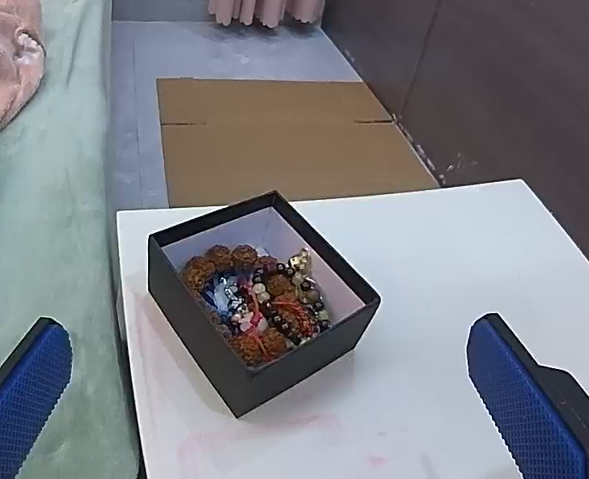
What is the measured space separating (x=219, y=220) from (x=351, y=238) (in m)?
0.14

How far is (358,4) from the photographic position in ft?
5.17

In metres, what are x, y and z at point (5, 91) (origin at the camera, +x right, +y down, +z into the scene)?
(-0.316, -0.155, 0.460)

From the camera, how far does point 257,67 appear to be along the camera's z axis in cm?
155.4

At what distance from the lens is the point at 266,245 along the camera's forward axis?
1.286 feet

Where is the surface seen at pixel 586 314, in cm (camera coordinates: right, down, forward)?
(27.7, 7.8, 41.3)

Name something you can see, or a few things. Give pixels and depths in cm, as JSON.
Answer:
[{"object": "bed", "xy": [40, 229], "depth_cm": 37.0}]

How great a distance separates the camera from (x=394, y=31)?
139.5 centimetres

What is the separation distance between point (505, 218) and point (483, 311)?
0.442ft

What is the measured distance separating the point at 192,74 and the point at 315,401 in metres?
1.33

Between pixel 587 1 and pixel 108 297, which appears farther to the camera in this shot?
pixel 587 1

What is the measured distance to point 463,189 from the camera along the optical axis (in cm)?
51.2

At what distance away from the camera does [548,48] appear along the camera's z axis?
86.4cm

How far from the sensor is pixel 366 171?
49.62 inches

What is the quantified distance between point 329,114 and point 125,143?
0.59 metres

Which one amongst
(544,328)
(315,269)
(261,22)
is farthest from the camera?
(261,22)

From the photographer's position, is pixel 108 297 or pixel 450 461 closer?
pixel 450 461

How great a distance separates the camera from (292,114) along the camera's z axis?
4.554 ft
